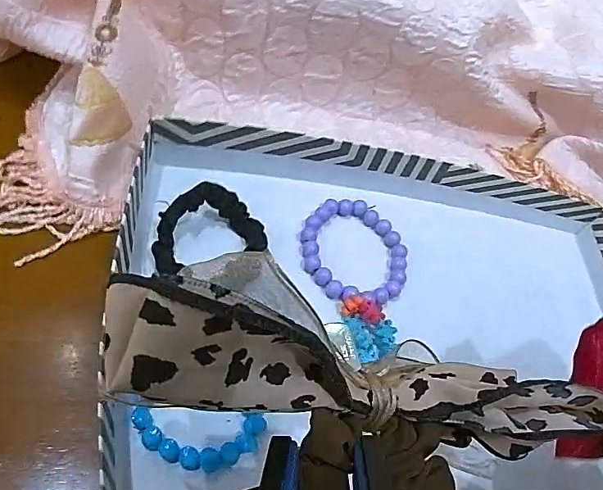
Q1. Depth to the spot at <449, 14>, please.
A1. That's 30.4cm.

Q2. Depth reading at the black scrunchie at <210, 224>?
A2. The camera is 27.3cm from the black scrunchie at <210, 224>.

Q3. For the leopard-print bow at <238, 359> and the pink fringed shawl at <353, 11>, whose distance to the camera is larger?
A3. The farther one is the pink fringed shawl.

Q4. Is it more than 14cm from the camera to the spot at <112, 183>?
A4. yes

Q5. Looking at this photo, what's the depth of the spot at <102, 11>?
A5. 23.4cm, roughly.

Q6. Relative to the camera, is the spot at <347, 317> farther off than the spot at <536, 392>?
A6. yes

